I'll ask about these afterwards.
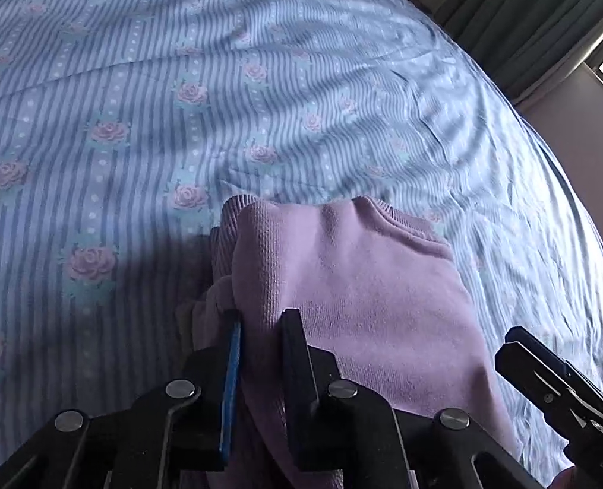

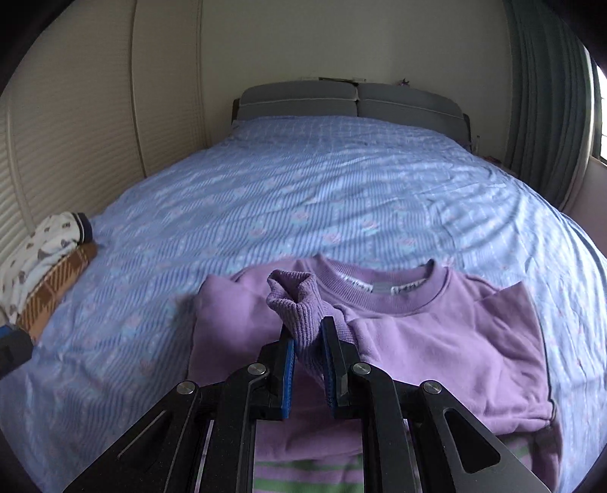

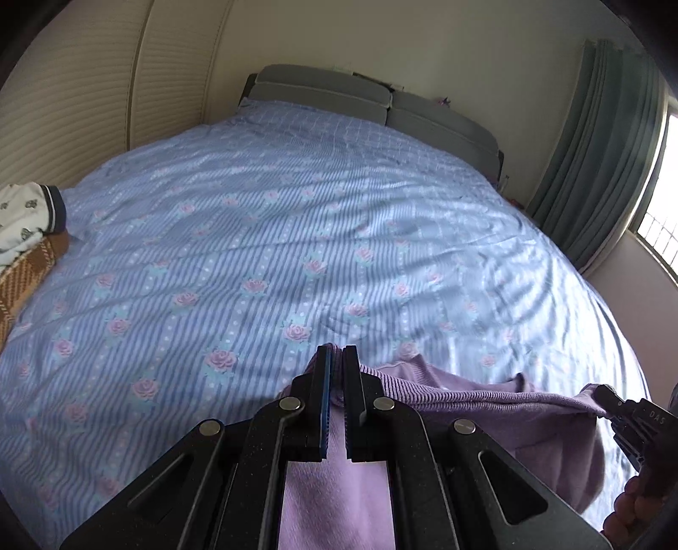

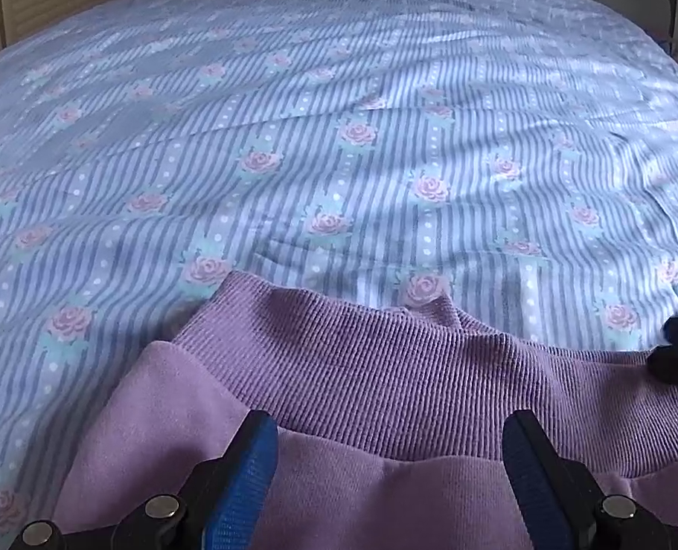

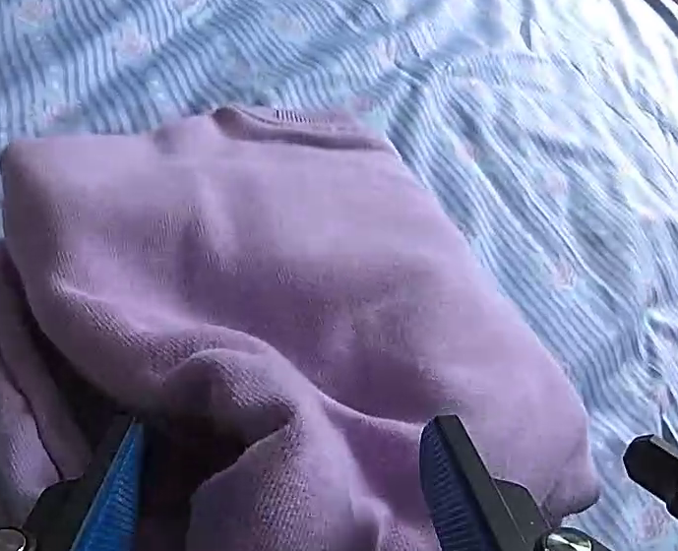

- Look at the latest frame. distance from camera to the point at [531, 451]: 17.1 centimeters
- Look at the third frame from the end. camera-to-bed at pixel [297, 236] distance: 31.2 centimeters
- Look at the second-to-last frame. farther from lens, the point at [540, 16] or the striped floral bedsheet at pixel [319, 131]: The point at [540, 16]
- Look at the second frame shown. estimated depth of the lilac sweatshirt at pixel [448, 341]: 16.4 centimeters
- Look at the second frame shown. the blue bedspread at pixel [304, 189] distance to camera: 42.8 centimeters
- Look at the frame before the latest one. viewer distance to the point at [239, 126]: 29.1 centimeters
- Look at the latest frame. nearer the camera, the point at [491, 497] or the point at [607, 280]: The point at [491, 497]
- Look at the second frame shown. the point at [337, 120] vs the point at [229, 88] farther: The point at [229, 88]
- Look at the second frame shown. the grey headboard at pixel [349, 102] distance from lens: 137.8 centimeters
